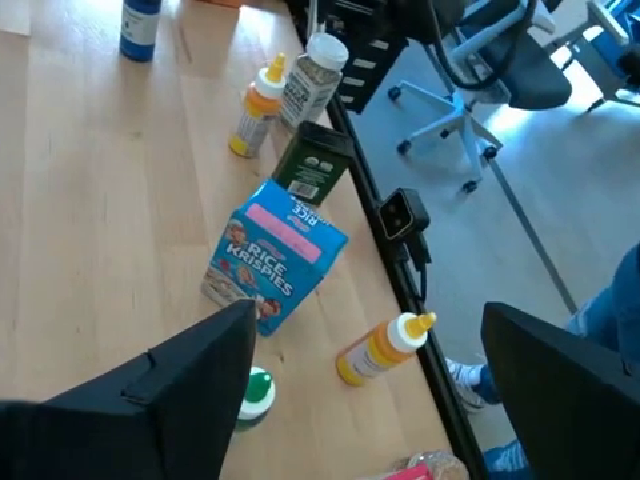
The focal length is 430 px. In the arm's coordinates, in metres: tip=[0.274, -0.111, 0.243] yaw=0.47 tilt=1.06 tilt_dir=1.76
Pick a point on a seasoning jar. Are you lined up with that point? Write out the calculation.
Seasoning jar: at (314, 79)
Where the gripper would land if lowered straight down: (182, 475)
Gap right in the image: about 0.048 m
Gap up in the image: about 0.369 m
Image right, in the arm's axes = (cos(yaw), sin(yaw)) = (cos(0.47), sin(0.47)) = (0.892, 0.453)
Image up, in the arm's axes = (-sin(yaw), cos(yaw)) = (-0.453, 0.892)
Move = gap right * image right + gap up * image up = 0.048 * (0.892, 0.453) + 0.369 * (-0.453, 0.892) = (-0.124, 0.351) m
Goal = tip + move = (0.274, -0.111) + (-0.124, 0.351) = (0.150, 0.240) m
Length of the move = sqrt((-0.124)^2 + 0.351^2) = 0.372 m
Lined up (within 0.02 m)? 0.372 >= 0.02, so no
